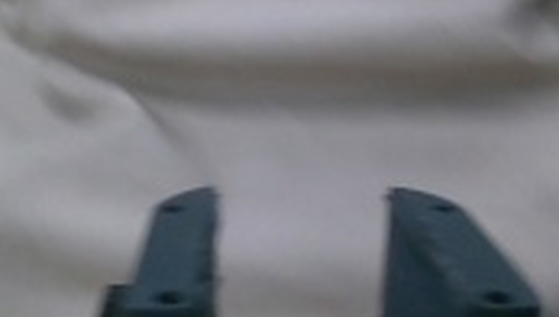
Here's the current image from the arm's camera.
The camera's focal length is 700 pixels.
Depth comparison of the rumpled cloth at <253, 59> and the spot at pixel <453, 169>: the farther is the rumpled cloth at <253, 59>.
The camera sees the spot at pixel <166, 66> at a depth of 23.0 cm.
Between the spot at pixel <466, 260> and the spot at pixel <528, 82>, the object deeper in the scene is the spot at pixel <528, 82>.
From the camera's viewpoint, the closer of the spot at pixel <470, 92> and the spot at pixel <247, 4> is the spot at pixel <470, 92>.
The segment joining the spot at pixel <453, 169> and the rumpled cloth at <253, 59> has a length of 7.1 cm.
